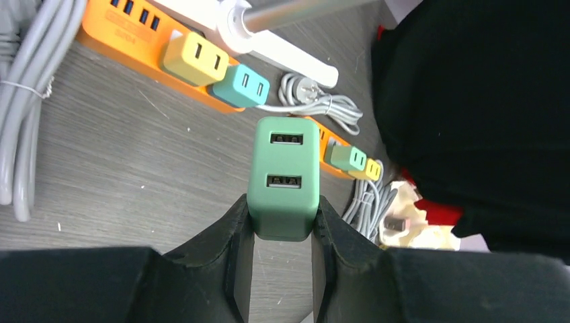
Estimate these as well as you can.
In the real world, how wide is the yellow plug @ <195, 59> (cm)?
Around 5.2 centimetres, I'd say.
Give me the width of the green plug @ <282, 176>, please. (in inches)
My estimate is 1.0 inches.
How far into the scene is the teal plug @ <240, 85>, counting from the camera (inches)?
Estimated at 9.9 inches.
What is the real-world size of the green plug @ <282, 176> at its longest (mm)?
It's 50 millimetres long.
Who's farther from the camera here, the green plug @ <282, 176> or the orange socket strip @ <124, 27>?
Probably the orange socket strip.
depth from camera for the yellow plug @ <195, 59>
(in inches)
I'd estimate 8.8 inches.
